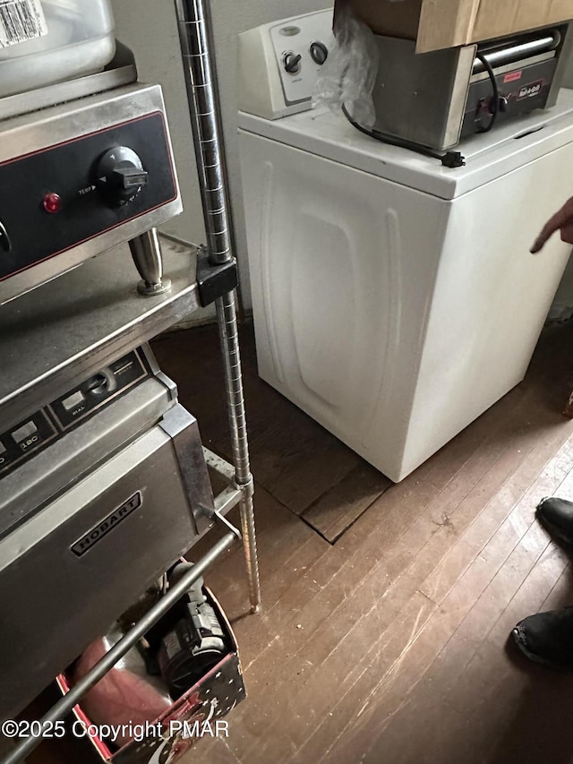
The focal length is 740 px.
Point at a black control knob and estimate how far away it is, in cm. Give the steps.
Position in the image: (120, 175)
Edge pixels: (120, 146), (120, 206)
Apparent size = 206 − 146 = 60 px
Actual size ≈ 6.3 cm
Depth = focal length × actual size / apparent size = 740 × 6.3 / 60 = 77.7 cm
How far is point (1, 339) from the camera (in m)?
0.88
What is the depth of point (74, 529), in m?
0.96
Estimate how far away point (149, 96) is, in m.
0.79
